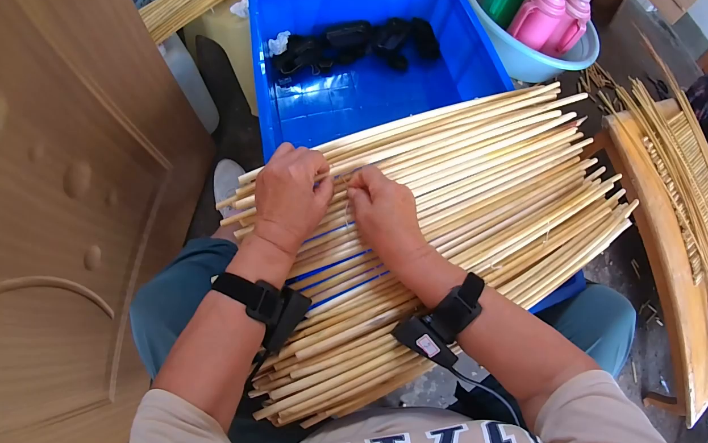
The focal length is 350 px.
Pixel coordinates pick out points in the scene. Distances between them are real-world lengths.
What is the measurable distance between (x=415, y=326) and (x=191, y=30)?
780mm

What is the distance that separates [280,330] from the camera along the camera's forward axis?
0.344 meters

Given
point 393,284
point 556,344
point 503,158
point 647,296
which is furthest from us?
point 647,296

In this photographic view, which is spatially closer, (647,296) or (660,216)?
(660,216)

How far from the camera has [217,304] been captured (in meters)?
0.286

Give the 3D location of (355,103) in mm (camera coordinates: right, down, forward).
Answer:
(2, -220, 630)

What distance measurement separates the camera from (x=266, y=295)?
310mm

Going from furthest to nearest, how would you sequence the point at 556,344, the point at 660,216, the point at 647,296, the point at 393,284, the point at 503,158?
the point at 647,296
the point at 660,216
the point at 503,158
the point at 393,284
the point at 556,344

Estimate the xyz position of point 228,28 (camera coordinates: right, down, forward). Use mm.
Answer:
(-268, -399, 618)

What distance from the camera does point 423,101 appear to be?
2.186ft

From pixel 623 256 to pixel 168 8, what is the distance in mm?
1344

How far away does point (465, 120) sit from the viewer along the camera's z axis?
1.476 feet

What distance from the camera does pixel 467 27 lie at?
1.796 ft

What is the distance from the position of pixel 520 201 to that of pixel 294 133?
39.8 centimetres

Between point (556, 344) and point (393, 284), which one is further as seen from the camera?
point (393, 284)

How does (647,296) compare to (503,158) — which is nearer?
(503,158)

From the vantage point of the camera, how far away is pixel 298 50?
0.648 metres

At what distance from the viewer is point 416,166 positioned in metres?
0.428

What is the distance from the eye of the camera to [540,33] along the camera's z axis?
0.805 m

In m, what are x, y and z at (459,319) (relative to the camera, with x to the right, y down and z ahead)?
(0.099, 0.093, 0.313)

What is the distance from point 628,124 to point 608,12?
3.047 feet

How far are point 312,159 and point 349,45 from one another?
1.343ft

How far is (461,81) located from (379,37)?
19.5 cm
